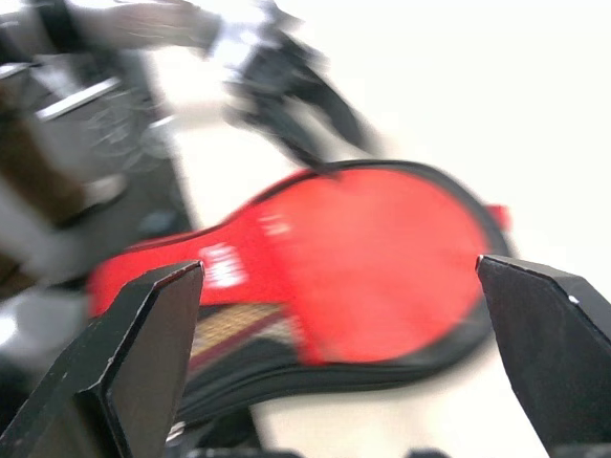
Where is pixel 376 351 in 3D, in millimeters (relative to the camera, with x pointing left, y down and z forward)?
(-40, 69, 235)

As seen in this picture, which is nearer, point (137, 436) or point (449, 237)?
point (137, 436)

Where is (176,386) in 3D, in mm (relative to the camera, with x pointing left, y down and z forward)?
(26, 32, 83)

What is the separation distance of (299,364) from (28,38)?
30.4 cm

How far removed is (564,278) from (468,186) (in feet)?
0.850

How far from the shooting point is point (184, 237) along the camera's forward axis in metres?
0.278

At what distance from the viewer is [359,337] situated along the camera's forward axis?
0.240 meters

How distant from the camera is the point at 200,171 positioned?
340mm

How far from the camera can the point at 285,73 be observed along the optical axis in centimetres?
30.9

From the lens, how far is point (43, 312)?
39.3 centimetres

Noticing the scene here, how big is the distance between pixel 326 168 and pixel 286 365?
153mm

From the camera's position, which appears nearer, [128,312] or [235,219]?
[128,312]

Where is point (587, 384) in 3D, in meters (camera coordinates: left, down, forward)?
(-0.045, 0.025, 0.067)

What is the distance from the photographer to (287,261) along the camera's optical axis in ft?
0.878

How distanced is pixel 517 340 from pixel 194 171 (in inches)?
11.63

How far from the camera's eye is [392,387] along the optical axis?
9.04 inches

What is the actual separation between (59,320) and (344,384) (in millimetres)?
320

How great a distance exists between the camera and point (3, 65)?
33.4 cm

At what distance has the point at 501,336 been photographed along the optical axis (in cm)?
9.4

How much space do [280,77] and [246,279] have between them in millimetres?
155

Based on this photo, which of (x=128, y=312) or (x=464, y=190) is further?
(x=464, y=190)
